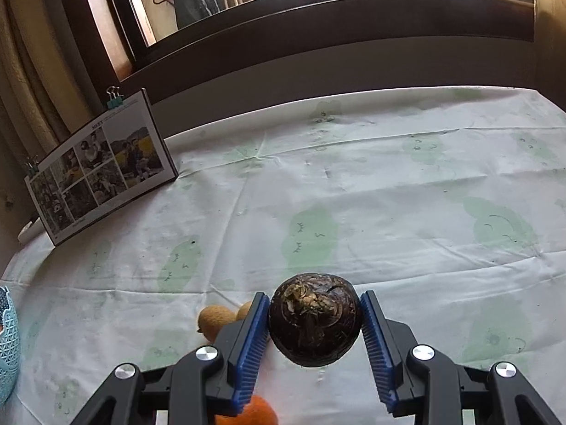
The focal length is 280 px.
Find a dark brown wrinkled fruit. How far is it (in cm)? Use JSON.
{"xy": [313, 310], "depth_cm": 9.6}
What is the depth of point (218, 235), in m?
0.252
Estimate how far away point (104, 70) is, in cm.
57.6
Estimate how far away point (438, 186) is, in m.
0.230
